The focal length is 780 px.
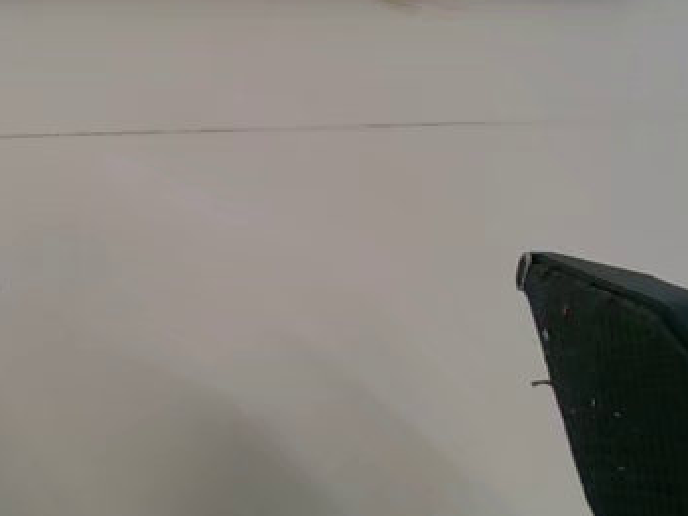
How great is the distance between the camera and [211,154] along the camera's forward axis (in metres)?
0.245

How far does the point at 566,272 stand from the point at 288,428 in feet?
0.219

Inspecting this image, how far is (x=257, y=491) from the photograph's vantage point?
0.430ft

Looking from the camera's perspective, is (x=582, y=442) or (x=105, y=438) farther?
(x=105, y=438)

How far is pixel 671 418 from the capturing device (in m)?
0.077

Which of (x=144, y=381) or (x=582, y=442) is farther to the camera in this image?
(x=144, y=381)

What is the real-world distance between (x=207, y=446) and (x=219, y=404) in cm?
1.1

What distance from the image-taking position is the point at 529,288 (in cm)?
10.7

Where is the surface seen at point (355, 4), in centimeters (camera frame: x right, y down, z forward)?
(0.5, -13.2, 40.8)

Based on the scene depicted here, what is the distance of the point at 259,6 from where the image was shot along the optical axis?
1.265 ft

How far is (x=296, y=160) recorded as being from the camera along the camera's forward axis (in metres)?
0.248

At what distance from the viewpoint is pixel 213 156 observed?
0.799ft

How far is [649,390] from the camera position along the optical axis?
8.0cm

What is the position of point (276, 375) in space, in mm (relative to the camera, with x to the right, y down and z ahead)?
(-14, 23, 155)

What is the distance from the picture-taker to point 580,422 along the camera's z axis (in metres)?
0.093

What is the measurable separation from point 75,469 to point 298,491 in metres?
0.038

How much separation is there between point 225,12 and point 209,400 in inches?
10.62

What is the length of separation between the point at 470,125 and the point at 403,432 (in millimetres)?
170

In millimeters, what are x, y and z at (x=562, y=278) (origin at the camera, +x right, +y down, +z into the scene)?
(25, 2, 97)

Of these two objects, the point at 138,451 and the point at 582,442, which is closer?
the point at 582,442
